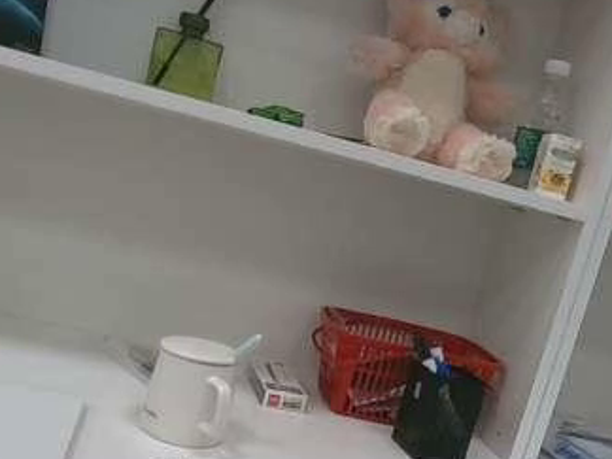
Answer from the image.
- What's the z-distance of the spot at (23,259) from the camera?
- 104.7 cm
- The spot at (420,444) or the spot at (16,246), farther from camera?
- the spot at (16,246)
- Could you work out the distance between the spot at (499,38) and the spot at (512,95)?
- 8.7 cm
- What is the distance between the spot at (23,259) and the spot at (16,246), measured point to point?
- 2.1 cm
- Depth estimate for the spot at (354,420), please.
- 96.7 cm
